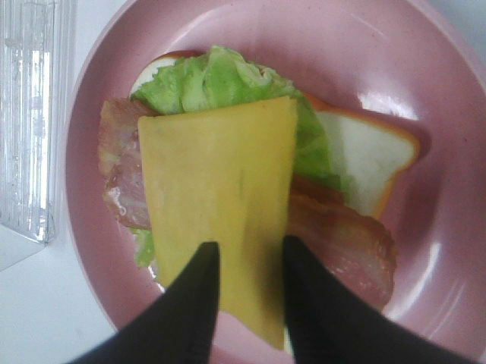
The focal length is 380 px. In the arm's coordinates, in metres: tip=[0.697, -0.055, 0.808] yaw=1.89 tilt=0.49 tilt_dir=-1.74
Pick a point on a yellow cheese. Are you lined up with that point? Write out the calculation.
Yellow cheese: at (216, 166)
Where the gripper would land: (250, 260)
Offset right in the picture ~ -0.016 m
Offset up in the picture ~ 0.029 m
Picture right, in the arm's axes = (cos(yaw), sin(yaw)) = (cos(1.89), sin(1.89)) = (-0.314, 0.949)
Picture up, in the arm's axes = (-sin(yaw), cos(yaw)) = (-0.949, -0.314)
Move = offset right * picture right + offset up * picture up = -0.016 * (-0.314, 0.949) + 0.029 * (-0.949, -0.314) = (-0.022, -0.024) m
Target = tip + move = (0.697, -0.055) + (-0.022, -0.024) = (0.675, -0.079) m
Distance to move = sqrt((-0.022)**2 + (-0.024)**2) = 0.033 m
Lined up (within 0.02 m)? 0.033 >= 0.02, so no
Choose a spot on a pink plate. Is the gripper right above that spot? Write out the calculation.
Pink plate: at (387, 57)
Where the gripper would land: (250, 260)
Offset right in the picture ~ 0.035 m
Offset up in the picture ~ 0.070 m
Picture right, in the arm's axes = (cos(yaw), sin(yaw)) = (cos(1.89), sin(1.89)) = (-0.314, 0.949)
Picture up, in the arm's axes = (-sin(yaw), cos(yaw)) = (-0.949, -0.314)
Move = offset right * picture right + offset up * picture up = 0.035 * (-0.314, 0.949) + 0.070 * (-0.949, -0.314) = (-0.077, 0.011) m
Target = tip + move = (0.697, -0.055) + (-0.077, 0.011) = (0.620, -0.044) m
Distance to move = sqrt((-0.077)**2 + 0.011**2) = 0.078 m
Lined up (within 0.02 m)? 0.078 >= 0.02, so no
